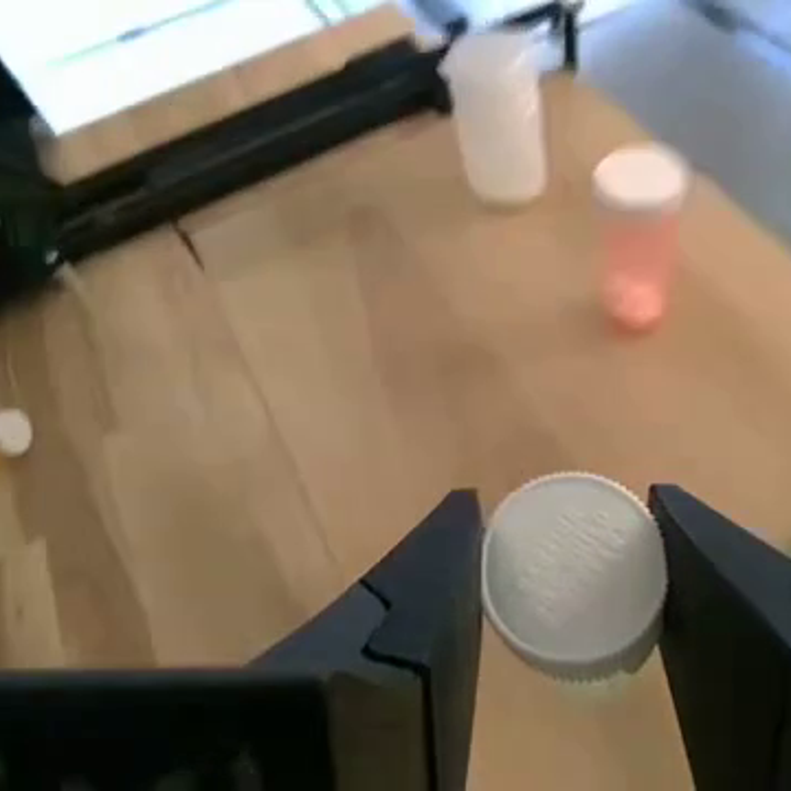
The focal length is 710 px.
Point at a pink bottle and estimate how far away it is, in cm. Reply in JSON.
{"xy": [640, 174], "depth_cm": 20.9}
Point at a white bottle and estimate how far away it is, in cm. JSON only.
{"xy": [488, 64], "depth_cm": 25.5}
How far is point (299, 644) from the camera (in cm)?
6.1
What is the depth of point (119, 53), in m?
2.346
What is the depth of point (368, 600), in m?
0.069
